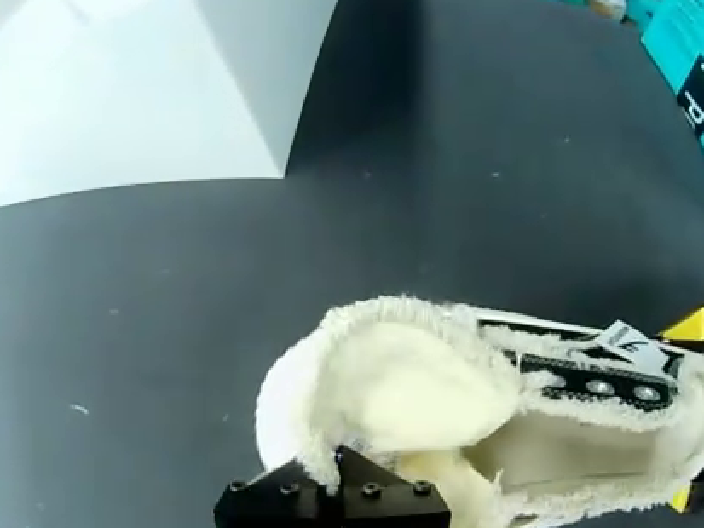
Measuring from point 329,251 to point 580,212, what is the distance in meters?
0.163

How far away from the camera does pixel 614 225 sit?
19.5cm

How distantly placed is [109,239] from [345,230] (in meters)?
0.171

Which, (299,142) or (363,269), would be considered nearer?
(363,269)

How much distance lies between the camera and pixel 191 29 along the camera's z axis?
10.4 centimetres

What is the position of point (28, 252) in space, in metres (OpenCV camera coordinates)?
(-0.291, -0.026, 0.230)

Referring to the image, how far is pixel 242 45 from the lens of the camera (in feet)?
0.434

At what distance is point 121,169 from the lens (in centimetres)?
20.7

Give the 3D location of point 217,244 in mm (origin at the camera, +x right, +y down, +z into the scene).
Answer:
(-81, -14, 209)

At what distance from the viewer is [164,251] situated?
0.695ft

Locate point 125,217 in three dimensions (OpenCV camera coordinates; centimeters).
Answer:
(-16.2, -4.1, 22.5)

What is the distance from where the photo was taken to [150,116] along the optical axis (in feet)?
0.508

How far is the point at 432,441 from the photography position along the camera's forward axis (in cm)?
11.6

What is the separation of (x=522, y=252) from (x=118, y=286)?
0.256 meters

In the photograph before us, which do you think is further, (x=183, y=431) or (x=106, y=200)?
(x=106, y=200)

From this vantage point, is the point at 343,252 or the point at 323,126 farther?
the point at 323,126

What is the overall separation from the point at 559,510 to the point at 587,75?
333mm

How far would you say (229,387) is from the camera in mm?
181

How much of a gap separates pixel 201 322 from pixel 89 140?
0.453 ft

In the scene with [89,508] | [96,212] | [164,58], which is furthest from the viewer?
[96,212]

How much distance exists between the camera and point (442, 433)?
0.117m

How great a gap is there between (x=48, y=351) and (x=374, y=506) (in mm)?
270

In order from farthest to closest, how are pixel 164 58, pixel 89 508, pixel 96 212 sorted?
pixel 96 212 → pixel 89 508 → pixel 164 58
